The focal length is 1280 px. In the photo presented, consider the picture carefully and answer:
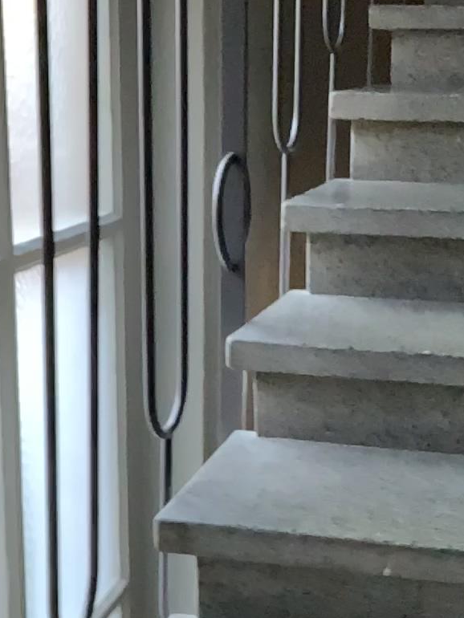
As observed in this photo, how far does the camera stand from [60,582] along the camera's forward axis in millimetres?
2477

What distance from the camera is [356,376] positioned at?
1880 mm

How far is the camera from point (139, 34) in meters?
2.76

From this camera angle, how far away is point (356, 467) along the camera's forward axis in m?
1.82

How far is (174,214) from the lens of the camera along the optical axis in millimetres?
2913

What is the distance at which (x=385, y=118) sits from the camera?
2494 millimetres

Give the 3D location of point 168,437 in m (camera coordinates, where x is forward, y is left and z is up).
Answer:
(3.02, 0.15, -0.30)

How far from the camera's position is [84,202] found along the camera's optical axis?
2513mm

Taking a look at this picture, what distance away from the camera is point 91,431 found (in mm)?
2751

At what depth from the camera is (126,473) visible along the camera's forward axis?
2.94 metres
